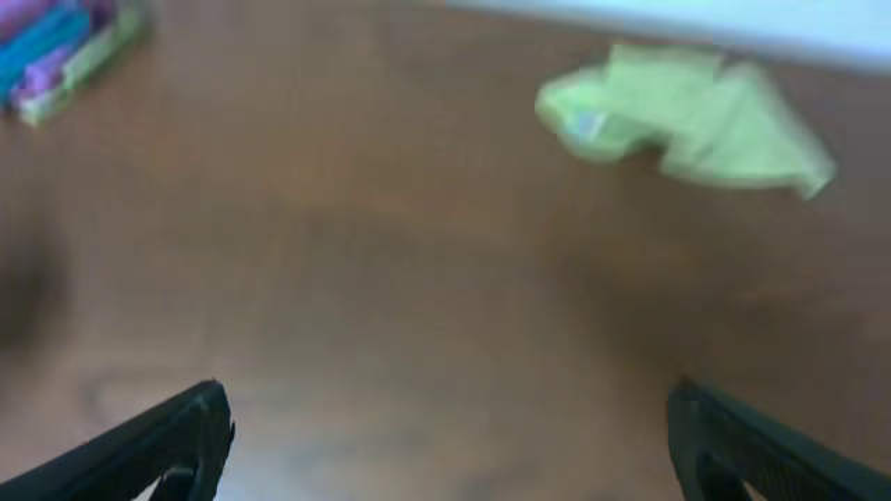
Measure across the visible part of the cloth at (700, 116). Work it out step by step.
Real span ≈ 29.9 cm
Opposite edges: (545, 84), (816, 141)
Apparent span = √((816 - 545)² + (141 - 84)²) = 277 px
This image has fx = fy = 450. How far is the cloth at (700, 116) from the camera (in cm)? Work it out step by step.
Depth = focal length · real span / apparent span = 450 · 29.9 / 277 = 48.6 cm
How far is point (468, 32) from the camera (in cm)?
57.5
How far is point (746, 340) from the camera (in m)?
0.393
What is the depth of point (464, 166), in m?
0.480
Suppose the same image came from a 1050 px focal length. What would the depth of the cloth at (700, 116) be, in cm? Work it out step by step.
Depth = focal length · real span / apparent span = 1050 · 29.9 / 277 = 113.3 cm
